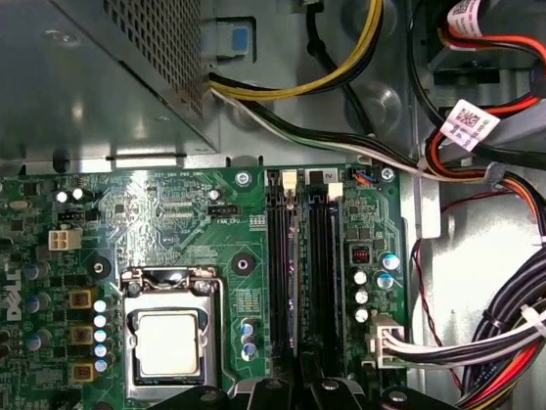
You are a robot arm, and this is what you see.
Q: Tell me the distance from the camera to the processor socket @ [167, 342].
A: ~19.1 cm
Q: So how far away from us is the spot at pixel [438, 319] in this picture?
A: ~20.7 cm
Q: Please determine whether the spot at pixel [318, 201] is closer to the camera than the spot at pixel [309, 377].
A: No
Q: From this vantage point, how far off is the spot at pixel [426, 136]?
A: ~20.1 cm
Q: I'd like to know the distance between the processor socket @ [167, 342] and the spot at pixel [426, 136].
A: ~16.8 cm
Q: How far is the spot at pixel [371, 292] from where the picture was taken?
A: ~18.7 cm
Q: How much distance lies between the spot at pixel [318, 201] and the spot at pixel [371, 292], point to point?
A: ~5.1 cm
